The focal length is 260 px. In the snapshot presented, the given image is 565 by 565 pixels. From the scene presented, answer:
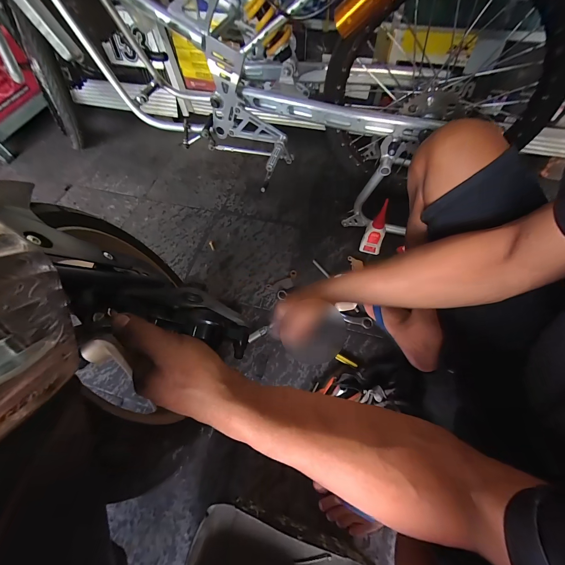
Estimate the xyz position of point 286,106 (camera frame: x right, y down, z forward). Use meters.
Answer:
(0.009, -0.430, 0.644)

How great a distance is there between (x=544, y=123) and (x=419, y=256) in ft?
1.784

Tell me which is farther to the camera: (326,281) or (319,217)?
(319,217)

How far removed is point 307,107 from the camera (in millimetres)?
619

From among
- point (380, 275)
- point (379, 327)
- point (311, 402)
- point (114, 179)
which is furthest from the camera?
point (114, 179)

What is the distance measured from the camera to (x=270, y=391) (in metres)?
0.248

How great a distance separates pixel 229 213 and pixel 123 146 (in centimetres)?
60.3

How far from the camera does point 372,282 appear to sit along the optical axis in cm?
38.8

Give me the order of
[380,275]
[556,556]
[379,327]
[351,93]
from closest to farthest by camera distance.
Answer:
[556,556] < [380,275] < [379,327] < [351,93]

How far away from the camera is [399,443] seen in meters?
0.233

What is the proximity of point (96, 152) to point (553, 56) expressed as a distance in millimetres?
1406

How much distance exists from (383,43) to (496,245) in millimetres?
707

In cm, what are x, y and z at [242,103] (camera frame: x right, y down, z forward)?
(-10.4, -45.9, 67.7)

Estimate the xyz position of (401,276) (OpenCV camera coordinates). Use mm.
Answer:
(167, -8, 369)

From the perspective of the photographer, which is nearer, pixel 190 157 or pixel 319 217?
pixel 319 217

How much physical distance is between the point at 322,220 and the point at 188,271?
1.448 feet

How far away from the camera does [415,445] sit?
236 millimetres

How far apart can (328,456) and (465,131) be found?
0.414 metres

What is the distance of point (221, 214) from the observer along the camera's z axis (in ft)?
2.843

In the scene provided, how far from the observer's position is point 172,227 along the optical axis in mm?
862

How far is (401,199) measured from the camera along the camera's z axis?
2.681 feet

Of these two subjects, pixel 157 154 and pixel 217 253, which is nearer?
pixel 217 253

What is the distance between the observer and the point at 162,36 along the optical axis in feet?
3.178
